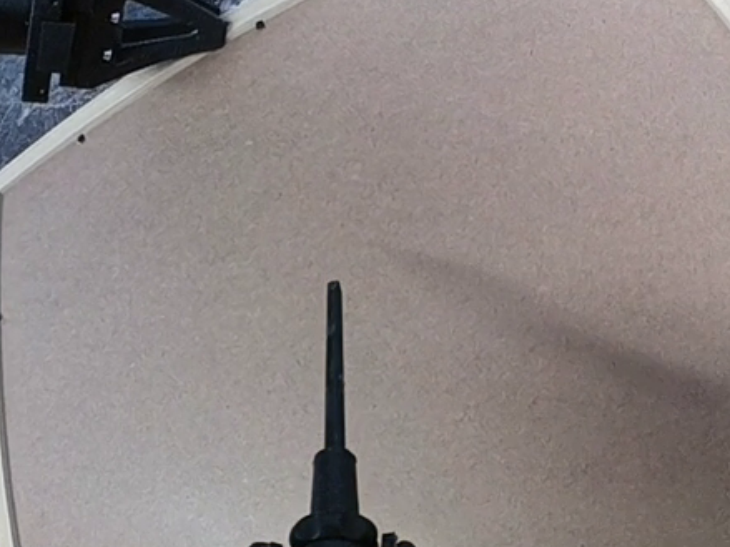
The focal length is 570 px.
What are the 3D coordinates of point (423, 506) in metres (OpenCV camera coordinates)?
(0.022, 0.084, 0.195)

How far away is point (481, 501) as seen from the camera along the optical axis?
0.617ft

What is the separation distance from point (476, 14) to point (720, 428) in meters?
0.201

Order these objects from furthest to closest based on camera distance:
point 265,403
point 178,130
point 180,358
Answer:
point 178,130
point 180,358
point 265,403

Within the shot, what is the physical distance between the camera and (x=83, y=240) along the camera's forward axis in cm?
30.2

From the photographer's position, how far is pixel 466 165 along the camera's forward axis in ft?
0.740

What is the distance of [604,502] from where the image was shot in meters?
0.172

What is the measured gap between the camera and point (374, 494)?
7.99 inches

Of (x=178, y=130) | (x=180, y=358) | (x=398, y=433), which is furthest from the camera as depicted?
(x=178, y=130)

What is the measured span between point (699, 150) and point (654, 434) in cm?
10.7

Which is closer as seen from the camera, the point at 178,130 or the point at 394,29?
the point at 394,29

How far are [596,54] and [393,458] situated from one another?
18.3cm

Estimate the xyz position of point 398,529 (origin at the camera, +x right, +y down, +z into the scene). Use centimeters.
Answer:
(1.3, 9.4, 19.6)

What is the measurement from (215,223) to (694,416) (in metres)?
0.220

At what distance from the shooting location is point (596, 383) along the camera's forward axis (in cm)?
18.5

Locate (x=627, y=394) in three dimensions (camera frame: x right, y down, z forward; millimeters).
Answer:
(91, 41, 180)

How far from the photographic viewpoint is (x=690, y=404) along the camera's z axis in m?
0.170

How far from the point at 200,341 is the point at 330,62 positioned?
147mm

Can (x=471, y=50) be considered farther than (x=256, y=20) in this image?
No

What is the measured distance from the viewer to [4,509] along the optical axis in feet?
0.897

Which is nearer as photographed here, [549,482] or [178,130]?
[549,482]

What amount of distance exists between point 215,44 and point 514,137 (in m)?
0.173

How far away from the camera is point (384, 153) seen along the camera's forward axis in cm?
24.1
